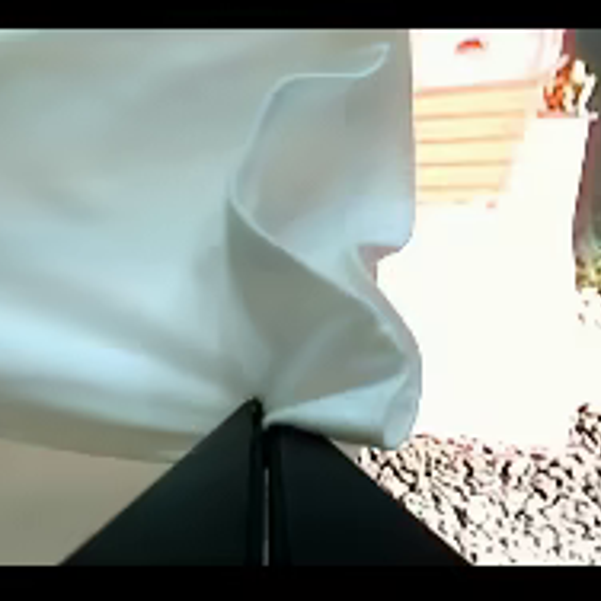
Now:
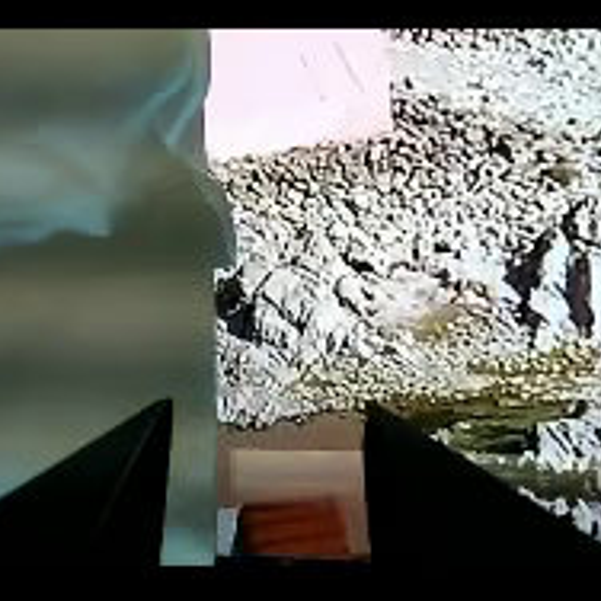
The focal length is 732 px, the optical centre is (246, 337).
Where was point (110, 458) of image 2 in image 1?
on the gripper
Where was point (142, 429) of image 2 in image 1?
on the gripper
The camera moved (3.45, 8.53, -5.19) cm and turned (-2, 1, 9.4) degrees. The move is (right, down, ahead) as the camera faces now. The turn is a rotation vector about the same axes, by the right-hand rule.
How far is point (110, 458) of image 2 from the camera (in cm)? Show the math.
Match in image 1: it moves with the camera, so can't triangulate
Depth by eye ~ 13.1 cm
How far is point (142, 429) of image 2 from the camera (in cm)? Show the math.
Match in image 1: it moves with the camera, so can't triangulate
Depth by eye ~ 14.6 cm
